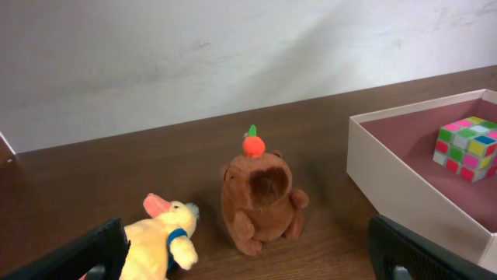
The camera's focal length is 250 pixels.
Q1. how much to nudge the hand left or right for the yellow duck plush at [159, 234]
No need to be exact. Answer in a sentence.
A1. The TCP must translate sideways to align with the yellow duck plush at [159, 234], by 9 cm to the left.

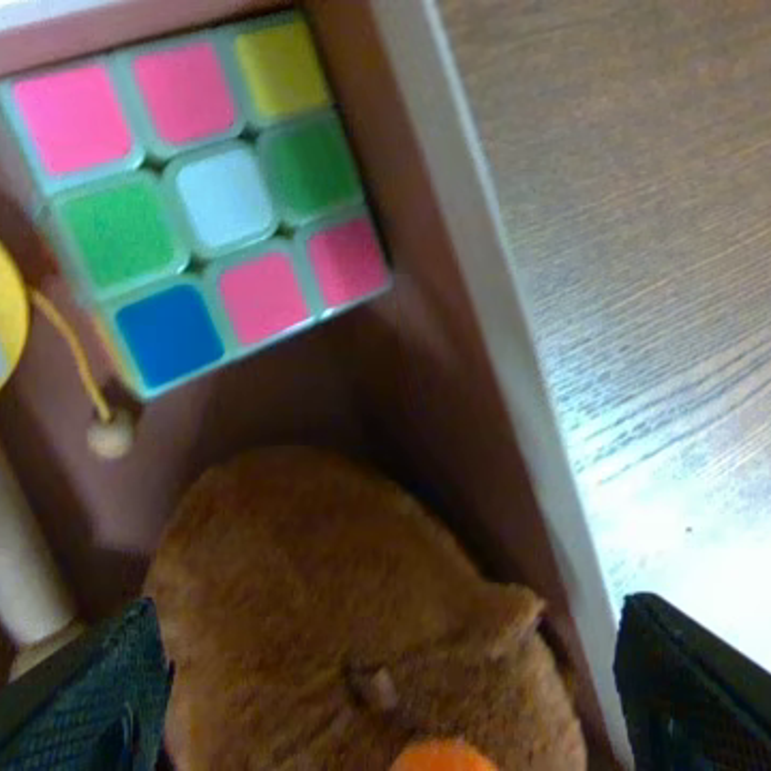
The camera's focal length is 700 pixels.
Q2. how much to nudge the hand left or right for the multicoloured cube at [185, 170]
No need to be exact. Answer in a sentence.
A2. The TCP must translate sideways to align with the multicoloured cube at [185, 170], by 4 cm to the left.

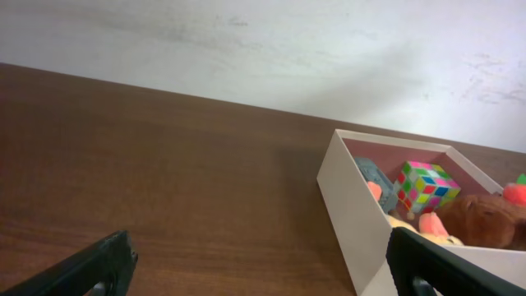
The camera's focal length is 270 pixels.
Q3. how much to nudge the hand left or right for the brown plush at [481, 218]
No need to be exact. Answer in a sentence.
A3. The TCP must translate sideways to align with the brown plush at [481, 218], by 22 cm to the right.

